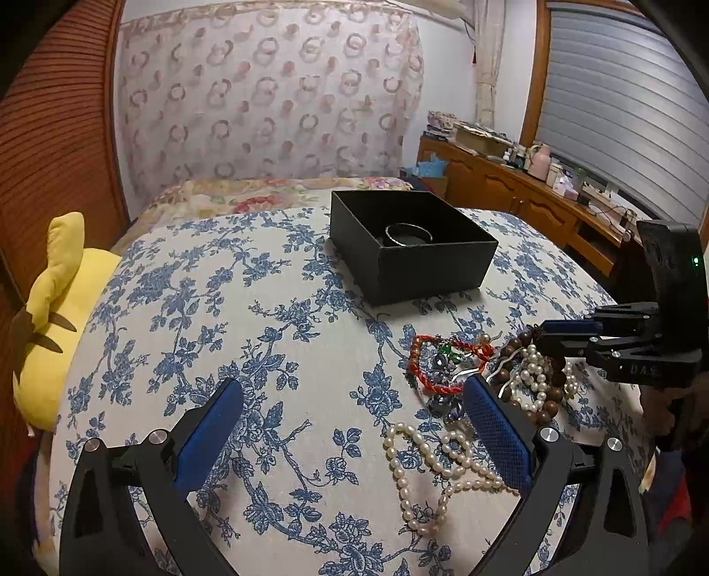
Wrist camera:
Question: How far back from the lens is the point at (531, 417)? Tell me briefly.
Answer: Around 145 mm.

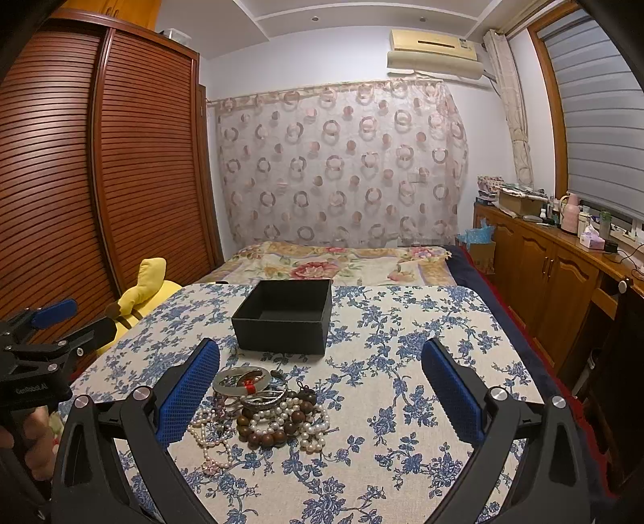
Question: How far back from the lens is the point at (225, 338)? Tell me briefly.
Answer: Around 377 mm.

